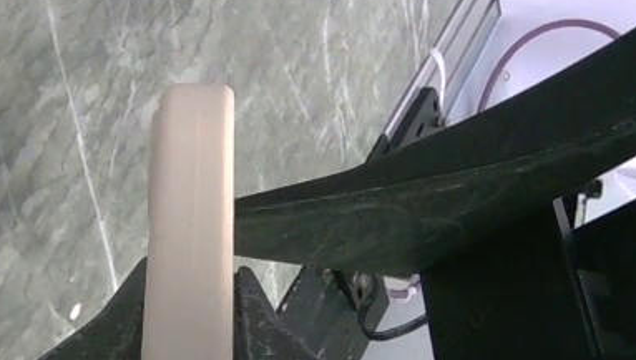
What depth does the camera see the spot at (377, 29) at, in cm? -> I'd estimate 54.6 cm.
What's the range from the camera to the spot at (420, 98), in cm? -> It's roughly 62.0 cm from the lens.
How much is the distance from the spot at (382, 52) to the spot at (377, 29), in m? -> Roughly 0.020 m.
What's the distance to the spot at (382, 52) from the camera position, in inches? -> 21.9 in, roughly.
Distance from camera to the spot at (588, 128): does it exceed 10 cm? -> yep
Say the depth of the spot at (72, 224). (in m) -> It's 0.308 m away.
